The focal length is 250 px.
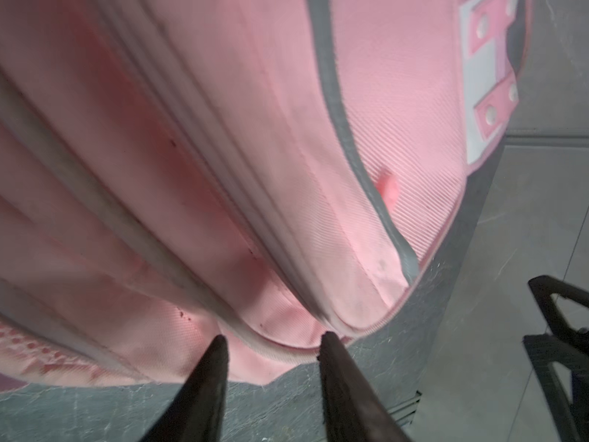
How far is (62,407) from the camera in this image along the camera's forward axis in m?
0.15

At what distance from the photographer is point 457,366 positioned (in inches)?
28.65

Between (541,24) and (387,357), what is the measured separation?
0.63 metres

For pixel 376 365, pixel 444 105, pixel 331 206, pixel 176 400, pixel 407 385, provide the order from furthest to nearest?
pixel 407 385 → pixel 376 365 → pixel 444 105 → pixel 331 206 → pixel 176 400

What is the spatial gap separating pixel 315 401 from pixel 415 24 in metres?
0.41

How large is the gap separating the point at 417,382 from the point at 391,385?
18.9cm

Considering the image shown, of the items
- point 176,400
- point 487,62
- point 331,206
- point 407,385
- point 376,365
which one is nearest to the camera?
point 176,400

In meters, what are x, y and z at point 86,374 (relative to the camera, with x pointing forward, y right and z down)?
(0.101, -0.090, 0.062)

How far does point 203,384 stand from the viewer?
6.7 cm

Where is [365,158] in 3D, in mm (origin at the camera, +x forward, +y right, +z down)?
(98, 27, -23)

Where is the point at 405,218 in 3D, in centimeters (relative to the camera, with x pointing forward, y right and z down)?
(12.4, 5.2, -0.2)

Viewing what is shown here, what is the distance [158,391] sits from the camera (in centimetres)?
19.2

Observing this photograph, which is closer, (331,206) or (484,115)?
(331,206)

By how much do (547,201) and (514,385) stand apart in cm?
43.7

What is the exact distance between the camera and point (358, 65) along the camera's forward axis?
8.4 centimetres

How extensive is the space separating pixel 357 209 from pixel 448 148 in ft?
0.25

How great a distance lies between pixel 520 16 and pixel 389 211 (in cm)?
17.3

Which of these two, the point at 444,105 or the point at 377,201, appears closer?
the point at 377,201

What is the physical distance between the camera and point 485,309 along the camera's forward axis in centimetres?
72.0

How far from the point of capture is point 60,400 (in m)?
0.15

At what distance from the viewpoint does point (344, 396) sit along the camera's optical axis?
0.07 m

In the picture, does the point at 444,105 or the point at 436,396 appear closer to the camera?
the point at 444,105

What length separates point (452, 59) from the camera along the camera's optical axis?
0.398ft
